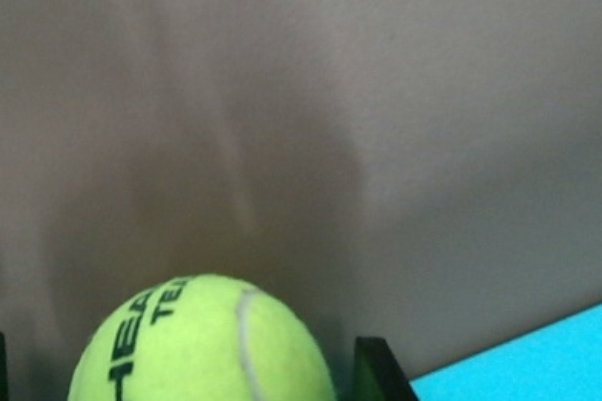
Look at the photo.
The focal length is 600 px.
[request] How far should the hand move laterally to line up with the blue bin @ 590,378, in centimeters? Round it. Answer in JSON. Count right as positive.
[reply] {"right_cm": 11}
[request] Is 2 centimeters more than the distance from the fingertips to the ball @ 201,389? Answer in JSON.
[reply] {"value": false}
